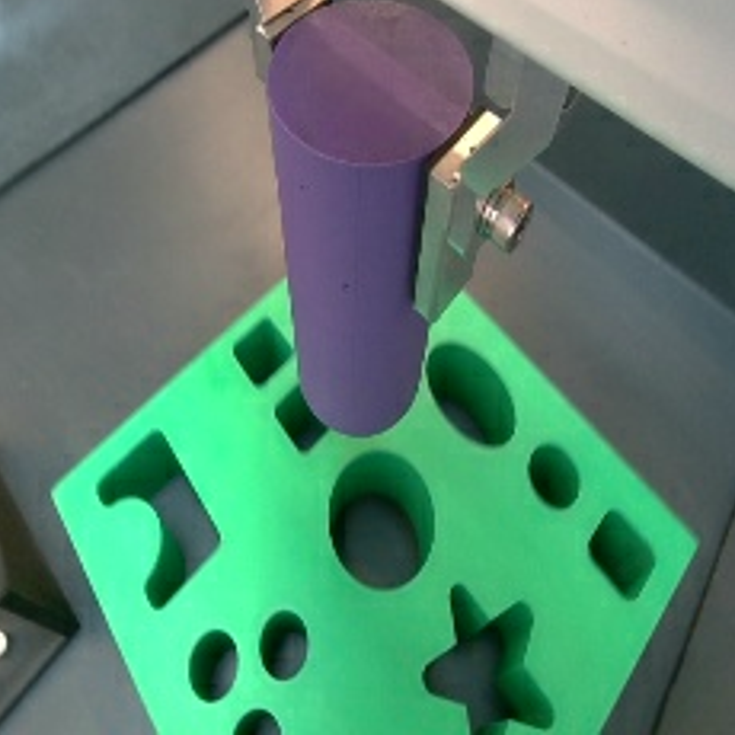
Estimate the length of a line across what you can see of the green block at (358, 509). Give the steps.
Physical size ≈ 30.2 cm
Opposite edges: (59, 509), (666, 509)
Apparent size = 666 − 59 = 607 px
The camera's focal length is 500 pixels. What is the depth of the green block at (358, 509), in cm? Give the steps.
Depth = focal length × physical size / apparent size = 500 × 30.2 / 607 = 24.9 cm
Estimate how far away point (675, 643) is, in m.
0.266
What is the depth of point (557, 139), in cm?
39.4
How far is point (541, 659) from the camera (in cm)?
21.9
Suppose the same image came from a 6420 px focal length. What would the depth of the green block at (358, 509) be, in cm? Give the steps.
Depth = focal length × physical size / apparent size = 6420 × 30.2 / 607 = 319.4 cm
